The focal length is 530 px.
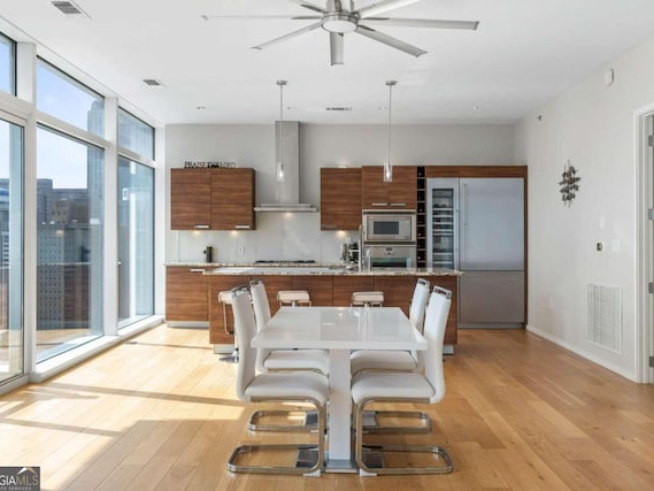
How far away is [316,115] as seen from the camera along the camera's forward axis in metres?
7.52

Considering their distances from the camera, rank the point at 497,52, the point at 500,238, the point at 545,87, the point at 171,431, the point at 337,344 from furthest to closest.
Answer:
the point at 500,238 → the point at 545,87 → the point at 497,52 → the point at 171,431 → the point at 337,344

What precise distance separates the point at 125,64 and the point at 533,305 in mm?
5744

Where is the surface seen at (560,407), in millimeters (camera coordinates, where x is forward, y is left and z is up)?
(3888, -1714, -1190)

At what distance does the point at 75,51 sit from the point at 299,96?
8.21ft

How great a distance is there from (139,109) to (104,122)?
0.89 metres

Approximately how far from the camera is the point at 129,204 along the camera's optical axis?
7187 mm

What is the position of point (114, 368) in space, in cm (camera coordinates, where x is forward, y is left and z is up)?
(517, 205, -119)

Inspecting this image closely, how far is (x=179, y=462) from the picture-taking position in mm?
2916

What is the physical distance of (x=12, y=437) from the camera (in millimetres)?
3277

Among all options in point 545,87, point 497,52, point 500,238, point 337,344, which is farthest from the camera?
point 500,238

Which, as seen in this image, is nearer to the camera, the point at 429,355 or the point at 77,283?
the point at 429,355

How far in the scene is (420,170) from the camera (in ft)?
25.2

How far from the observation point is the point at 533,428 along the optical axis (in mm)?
3444

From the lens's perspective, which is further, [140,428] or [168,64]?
[168,64]

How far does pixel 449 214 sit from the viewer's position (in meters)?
7.44

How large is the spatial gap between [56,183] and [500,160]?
6.00 metres

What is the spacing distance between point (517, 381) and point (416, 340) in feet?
8.09

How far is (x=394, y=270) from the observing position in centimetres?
599

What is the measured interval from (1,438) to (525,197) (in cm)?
659

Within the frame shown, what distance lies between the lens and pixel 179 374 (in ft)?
16.3

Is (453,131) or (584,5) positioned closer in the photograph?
(584,5)

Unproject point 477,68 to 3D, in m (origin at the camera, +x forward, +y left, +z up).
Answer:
(5.32, -1.51, 1.78)
